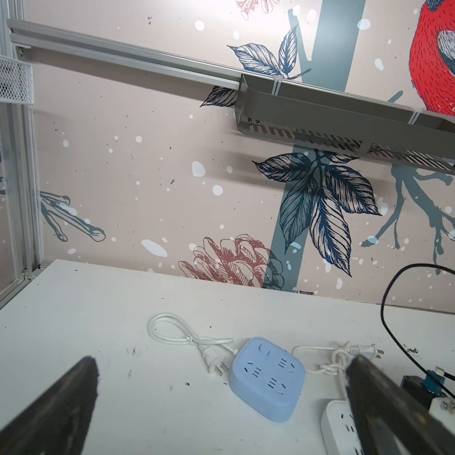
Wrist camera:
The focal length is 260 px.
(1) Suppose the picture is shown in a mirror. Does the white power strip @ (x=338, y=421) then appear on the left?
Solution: Yes.
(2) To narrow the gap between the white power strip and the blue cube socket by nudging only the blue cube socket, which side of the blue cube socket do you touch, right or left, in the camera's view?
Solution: Left.
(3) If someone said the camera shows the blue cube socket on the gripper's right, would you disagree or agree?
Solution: Agree.
